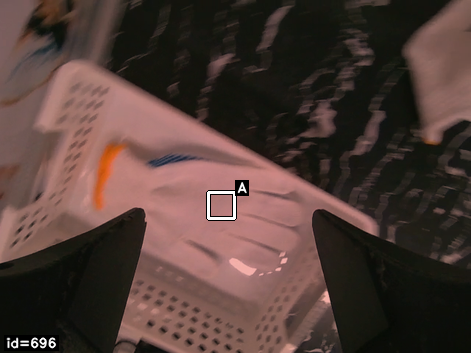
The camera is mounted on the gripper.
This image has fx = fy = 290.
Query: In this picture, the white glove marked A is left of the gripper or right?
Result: Left.
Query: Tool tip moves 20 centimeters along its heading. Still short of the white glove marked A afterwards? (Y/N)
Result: N.
